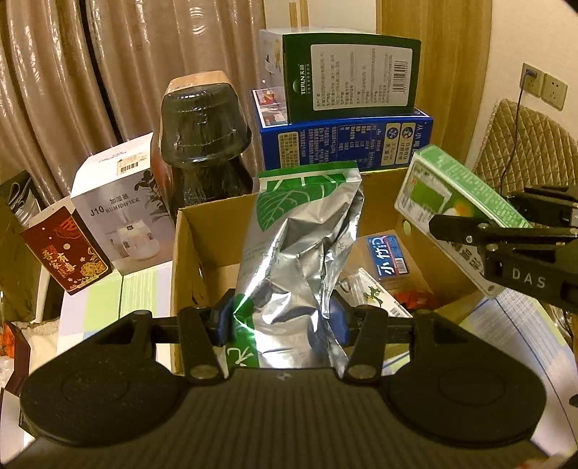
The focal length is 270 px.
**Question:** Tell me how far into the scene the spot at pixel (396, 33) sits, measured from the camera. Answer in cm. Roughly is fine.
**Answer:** 45 cm

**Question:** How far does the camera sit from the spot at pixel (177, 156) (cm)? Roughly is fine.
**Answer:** 30 cm

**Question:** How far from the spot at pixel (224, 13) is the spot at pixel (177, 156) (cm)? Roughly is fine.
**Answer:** 106 cm

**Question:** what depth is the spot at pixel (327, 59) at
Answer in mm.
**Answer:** 287 mm

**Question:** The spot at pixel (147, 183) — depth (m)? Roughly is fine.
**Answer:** 0.33 m

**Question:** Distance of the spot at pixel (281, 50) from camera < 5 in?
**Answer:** no

